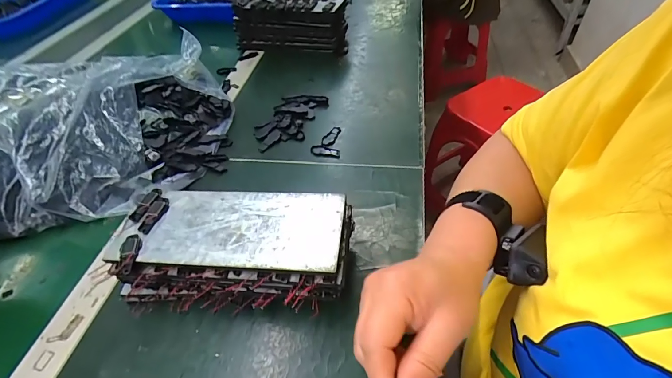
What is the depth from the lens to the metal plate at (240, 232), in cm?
29.7
